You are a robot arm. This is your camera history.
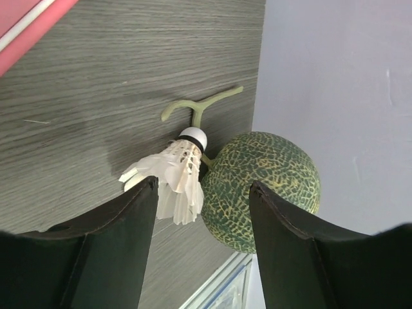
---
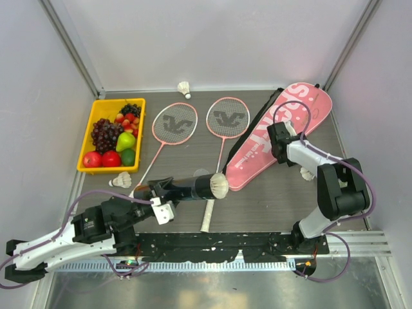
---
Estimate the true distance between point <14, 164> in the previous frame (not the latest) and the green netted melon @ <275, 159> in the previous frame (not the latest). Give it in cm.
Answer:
~18.2 cm
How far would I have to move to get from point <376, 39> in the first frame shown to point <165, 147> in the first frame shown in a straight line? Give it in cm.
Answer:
roughly 23.4 cm
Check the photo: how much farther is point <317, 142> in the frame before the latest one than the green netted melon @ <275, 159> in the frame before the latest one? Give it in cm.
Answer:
Point <317, 142> in the frame before the latest one sits 11.2 cm further back.
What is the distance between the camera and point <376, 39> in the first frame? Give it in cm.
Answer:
Looks like 25.0 cm.
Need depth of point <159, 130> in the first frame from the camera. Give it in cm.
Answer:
Roughly 21.7 cm.
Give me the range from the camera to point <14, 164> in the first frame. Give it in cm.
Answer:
Roughly 14.2 cm from the viewpoint.
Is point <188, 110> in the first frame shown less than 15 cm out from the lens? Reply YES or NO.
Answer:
NO
